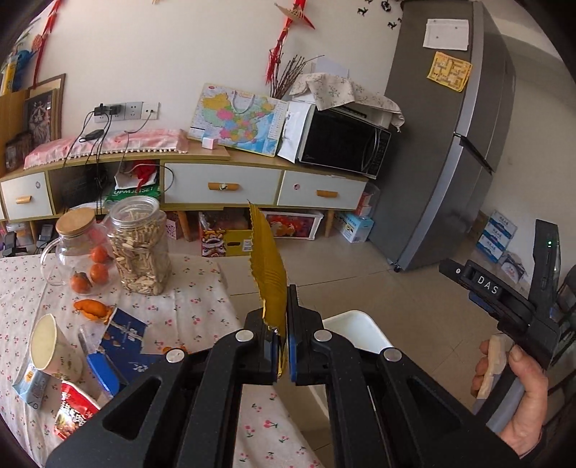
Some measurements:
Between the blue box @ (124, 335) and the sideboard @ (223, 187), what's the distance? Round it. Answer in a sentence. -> The Euclidean distance from the blue box @ (124, 335) to the sideboard @ (223, 187) measures 70 cm.
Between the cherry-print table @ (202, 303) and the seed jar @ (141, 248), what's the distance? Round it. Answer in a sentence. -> The Euclidean distance from the cherry-print table @ (202, 303) to the seed jar @ (141, 248) measures 14 cm.
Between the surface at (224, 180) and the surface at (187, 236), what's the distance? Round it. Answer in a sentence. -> The Euclidean distance from the surface at (224, 180) to the surface at (187, 236) measures 32 cm.
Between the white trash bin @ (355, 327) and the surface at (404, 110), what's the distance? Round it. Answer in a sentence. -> The Euclidean distance from the white trash bin @ (355, 327) to the surface at (404, 110) measures 117 cm.
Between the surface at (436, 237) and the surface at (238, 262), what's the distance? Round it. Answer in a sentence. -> The Euclidean distance from the surface at (436, 237) to the surface at (238, 262) measures 106 cm.
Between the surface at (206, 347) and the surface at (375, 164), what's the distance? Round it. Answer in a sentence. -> The Euclidean distance from the surface at (206, 347) to the surface at (375, 164) measures 105 cm.
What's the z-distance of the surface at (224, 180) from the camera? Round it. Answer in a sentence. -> As far as I can tell, the surface at (224, 180) is 83 cm from the camera.
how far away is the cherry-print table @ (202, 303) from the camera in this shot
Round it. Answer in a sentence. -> The z-distance from the camera to the cherry-print table @ (202, 303) is 36 cm.
